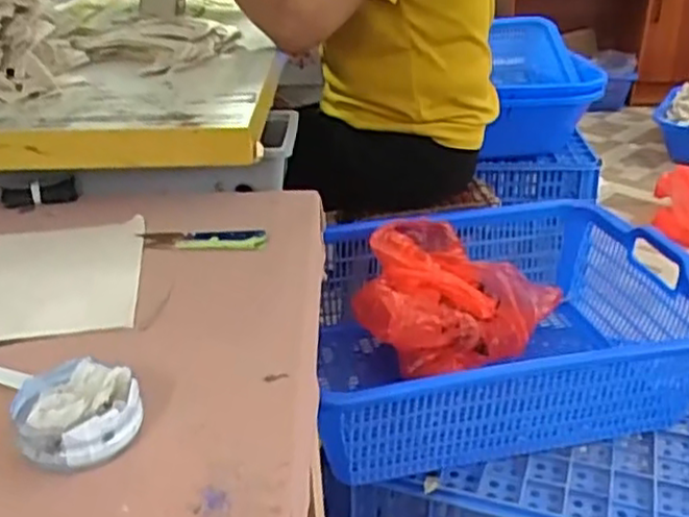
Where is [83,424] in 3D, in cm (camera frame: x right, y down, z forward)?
(-14.2, 9.1, 41.5)

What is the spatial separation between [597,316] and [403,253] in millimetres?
329

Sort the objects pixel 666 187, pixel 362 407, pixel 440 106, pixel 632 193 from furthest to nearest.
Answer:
pixel 632 193 → pixel 666 187 → pixel 440 106 → pixel 362 407

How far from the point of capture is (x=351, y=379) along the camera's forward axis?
100.4cm

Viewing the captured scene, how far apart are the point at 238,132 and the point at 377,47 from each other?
42.6 cm

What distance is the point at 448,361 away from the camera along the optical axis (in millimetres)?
967

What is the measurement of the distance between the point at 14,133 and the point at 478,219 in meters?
0.67

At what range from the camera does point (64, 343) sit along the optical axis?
0.53m

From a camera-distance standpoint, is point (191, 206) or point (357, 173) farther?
point (357, 173)

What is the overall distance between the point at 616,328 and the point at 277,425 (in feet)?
2.43

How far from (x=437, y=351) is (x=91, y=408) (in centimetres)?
59.2

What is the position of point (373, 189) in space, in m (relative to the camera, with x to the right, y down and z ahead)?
(0.048, -0.113, 1.225)

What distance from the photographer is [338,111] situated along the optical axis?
113.5cm

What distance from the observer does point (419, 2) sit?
1.00 metres

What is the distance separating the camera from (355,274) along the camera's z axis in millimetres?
1125

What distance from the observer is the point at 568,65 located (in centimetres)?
173.5

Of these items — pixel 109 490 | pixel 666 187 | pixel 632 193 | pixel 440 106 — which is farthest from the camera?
pixel 632 193

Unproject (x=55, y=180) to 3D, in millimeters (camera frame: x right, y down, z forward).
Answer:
(-288, -78, 757)

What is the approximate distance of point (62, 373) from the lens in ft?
1.52

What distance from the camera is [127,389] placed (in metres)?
0.45

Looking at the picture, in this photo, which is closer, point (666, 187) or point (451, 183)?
point (451, 183)

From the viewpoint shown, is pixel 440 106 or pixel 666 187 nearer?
pixel 440 106

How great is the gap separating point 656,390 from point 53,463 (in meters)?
0.70
